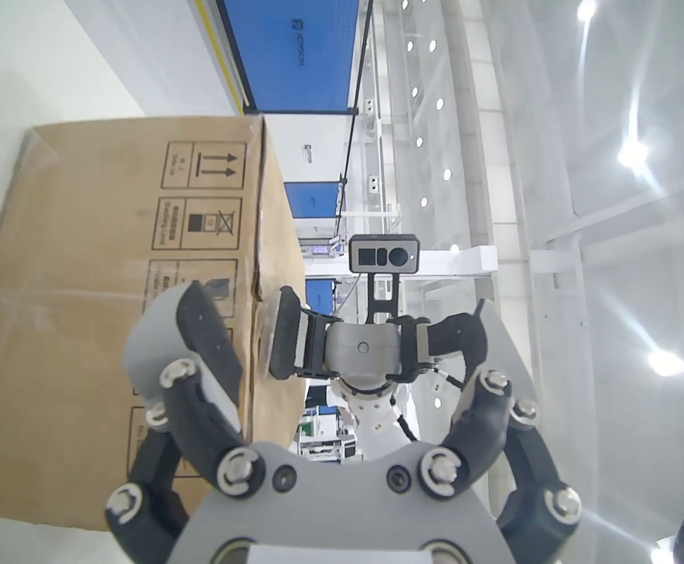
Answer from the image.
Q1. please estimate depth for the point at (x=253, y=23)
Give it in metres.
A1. 1.88 metres

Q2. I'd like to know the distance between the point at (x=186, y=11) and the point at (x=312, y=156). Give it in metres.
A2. 2.01 metres

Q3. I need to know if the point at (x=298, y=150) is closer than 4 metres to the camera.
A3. Yes

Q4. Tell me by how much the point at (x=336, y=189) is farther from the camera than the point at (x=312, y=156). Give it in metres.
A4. 0.75 metres

